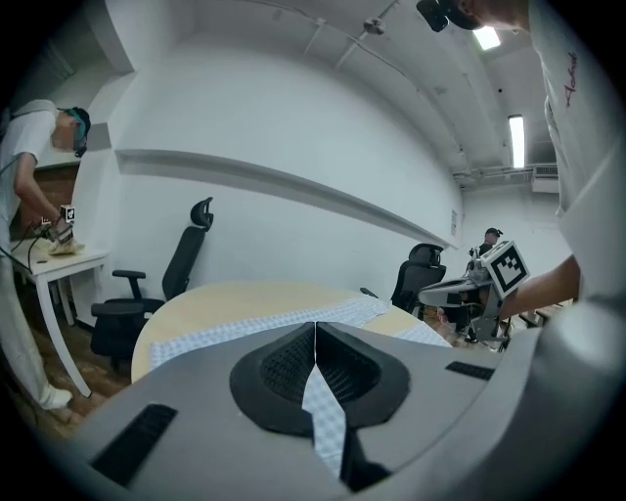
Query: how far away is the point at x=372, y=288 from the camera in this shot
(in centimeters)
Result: 168.8
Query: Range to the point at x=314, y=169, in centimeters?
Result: 111.2
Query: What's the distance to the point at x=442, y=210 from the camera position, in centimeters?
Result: 223.9
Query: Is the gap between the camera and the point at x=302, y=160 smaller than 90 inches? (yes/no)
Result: Yes.
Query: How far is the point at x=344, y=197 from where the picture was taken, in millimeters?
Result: 1352
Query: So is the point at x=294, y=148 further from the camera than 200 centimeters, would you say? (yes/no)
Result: No.
